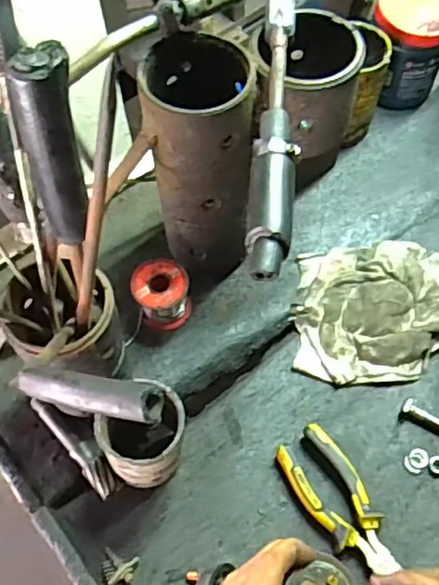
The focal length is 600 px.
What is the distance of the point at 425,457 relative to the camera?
1.805ft

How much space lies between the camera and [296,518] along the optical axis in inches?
20.88

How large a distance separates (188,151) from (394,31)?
13.25 inches

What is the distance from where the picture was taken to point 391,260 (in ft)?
2.065

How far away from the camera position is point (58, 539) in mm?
512

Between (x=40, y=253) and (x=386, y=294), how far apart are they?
35.3 cm

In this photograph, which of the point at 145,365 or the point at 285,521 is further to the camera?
the point at 145,365

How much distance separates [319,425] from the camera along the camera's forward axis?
566 millimetres

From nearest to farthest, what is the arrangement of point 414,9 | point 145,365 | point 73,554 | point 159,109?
point 159,109 < point 73,554 < point 145,365 < point 414,9

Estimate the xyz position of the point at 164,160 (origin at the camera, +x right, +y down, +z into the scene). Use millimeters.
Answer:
(-45, -108, 494)

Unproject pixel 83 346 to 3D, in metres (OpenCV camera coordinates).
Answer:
(-0.095, 0.038, 0.415)

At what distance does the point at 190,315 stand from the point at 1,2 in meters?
0.360

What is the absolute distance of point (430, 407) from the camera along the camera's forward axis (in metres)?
0.580

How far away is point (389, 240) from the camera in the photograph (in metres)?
0.646

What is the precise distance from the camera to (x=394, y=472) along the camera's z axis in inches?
21.67

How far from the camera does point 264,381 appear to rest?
23.24 inches

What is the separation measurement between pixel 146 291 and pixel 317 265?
190 millimetres

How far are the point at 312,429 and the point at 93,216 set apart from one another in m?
0.306

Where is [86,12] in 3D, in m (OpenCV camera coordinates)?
(-0.149, -0.314, 0.680)

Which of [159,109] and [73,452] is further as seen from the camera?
[73,452]

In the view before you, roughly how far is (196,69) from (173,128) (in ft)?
0.249

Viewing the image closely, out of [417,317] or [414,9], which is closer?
[417,317]

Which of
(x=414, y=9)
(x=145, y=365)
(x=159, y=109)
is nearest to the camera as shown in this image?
(x=159, y=109)
